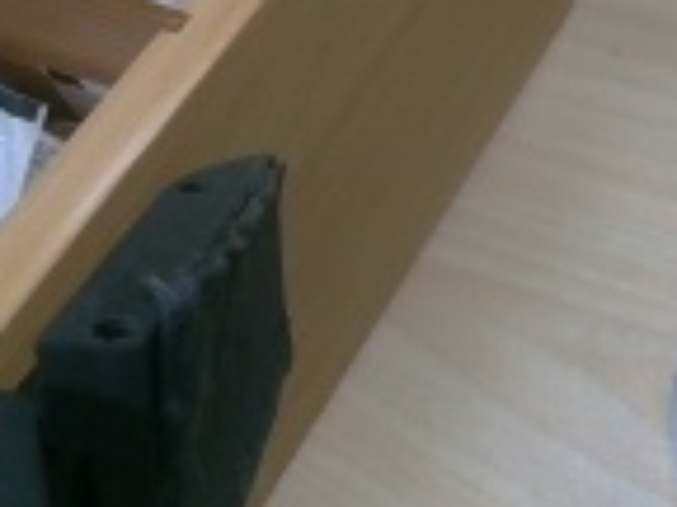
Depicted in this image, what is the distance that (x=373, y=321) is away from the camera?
0.647 ft

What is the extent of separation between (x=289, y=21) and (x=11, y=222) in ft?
0.155

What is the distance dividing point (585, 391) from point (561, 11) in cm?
8.7

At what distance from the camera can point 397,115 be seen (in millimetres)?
180

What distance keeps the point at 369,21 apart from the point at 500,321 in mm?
62

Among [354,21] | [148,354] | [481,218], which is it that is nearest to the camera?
[148,354]

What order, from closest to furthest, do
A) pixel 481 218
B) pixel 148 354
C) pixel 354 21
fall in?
pixel 148 354 → pixel 354 21 → pixel 481 218

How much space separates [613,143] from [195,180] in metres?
0.125

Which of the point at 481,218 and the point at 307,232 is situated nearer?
the point at 307,232

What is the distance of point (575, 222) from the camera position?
7.64 inches

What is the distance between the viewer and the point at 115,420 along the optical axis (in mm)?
72

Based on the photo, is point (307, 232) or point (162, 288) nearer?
point (162, 288)

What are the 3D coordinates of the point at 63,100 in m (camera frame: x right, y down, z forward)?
(-0.052, -0.030, 0.202)

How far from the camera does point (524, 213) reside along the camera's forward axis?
199 mm

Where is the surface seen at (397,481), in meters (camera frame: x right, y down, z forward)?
(0.011, 0.039, 0.182)

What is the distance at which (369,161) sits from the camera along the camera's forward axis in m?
0.179

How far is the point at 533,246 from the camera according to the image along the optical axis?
0.195 metres

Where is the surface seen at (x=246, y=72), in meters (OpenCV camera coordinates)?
(-0.013, -0.026, 0.147)

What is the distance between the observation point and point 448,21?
0.183 meters

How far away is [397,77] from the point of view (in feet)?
0.578

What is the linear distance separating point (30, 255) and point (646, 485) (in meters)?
0.101

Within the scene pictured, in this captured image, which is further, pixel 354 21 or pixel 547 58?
pixel 547 58
